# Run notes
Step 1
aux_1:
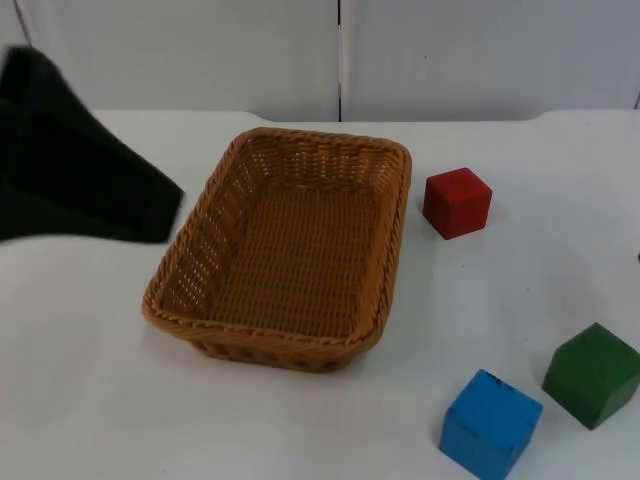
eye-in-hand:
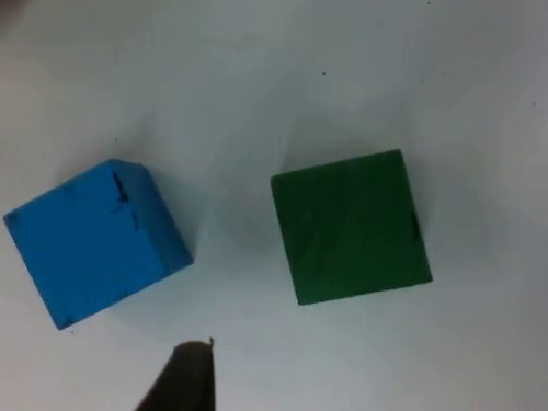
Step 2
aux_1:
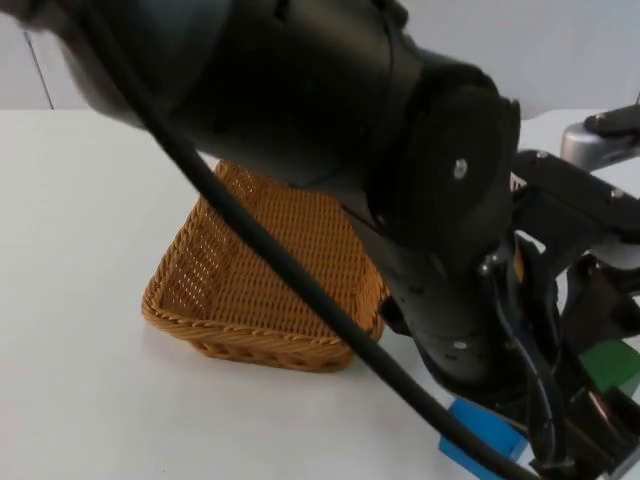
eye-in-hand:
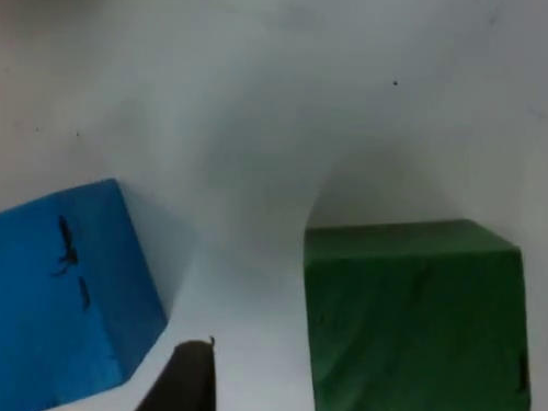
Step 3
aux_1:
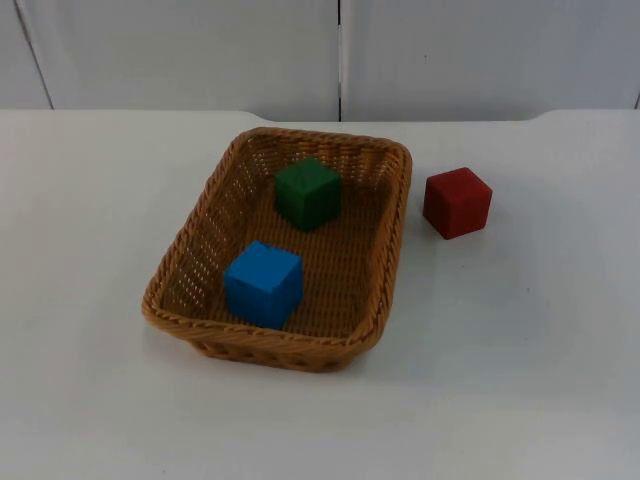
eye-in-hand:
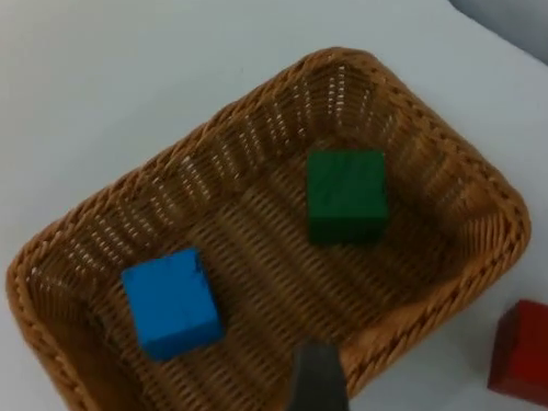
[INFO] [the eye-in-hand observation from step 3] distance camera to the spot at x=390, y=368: 444 millimeters
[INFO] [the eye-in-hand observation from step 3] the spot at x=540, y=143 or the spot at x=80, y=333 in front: The spot at x=80, y=333
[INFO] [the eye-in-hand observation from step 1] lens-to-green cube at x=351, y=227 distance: 241 millimeters
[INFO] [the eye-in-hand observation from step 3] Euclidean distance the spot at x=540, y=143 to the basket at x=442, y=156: 113 millimeters
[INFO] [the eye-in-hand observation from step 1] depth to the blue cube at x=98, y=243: 250 millimeters
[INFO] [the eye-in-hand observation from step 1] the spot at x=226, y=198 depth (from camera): 296 millimeters
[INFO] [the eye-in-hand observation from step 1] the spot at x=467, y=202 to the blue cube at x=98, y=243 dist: 153 millimeters
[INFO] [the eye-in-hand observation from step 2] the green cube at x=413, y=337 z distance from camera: 157 millimeters
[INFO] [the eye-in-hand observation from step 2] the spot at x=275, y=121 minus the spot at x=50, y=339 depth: 42 millimeters
